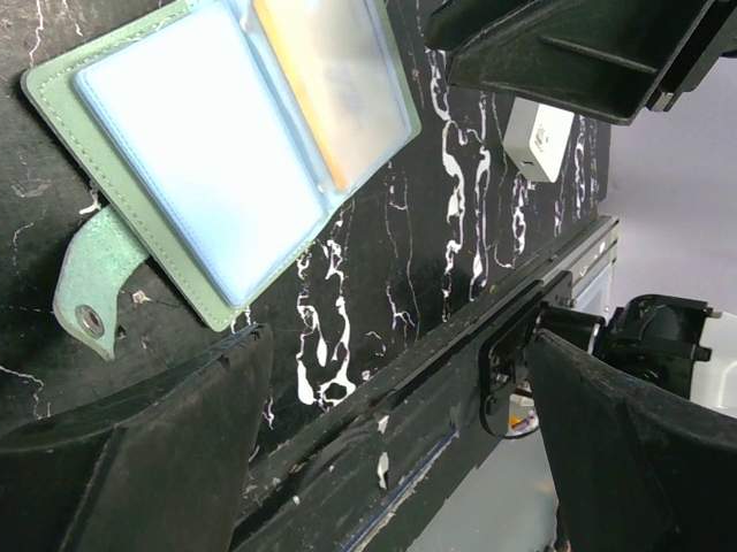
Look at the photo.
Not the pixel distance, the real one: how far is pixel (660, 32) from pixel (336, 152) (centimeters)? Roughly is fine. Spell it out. fourteen centimetres
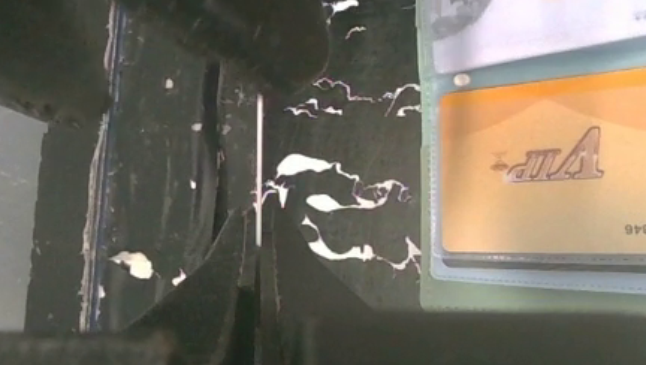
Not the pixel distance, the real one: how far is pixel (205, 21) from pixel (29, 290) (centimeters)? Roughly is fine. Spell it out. thirty-three centimetres
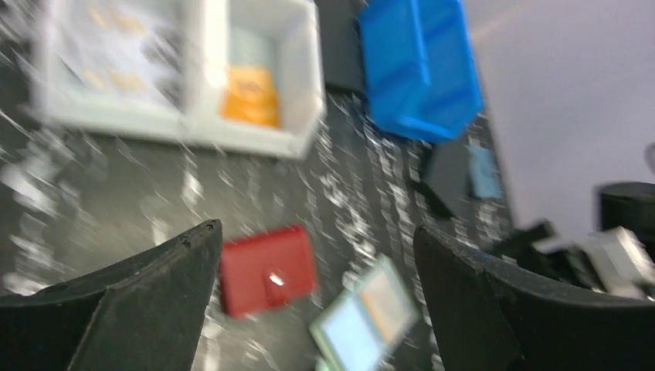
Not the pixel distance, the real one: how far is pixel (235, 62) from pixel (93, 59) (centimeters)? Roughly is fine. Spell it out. fifteen centimetres
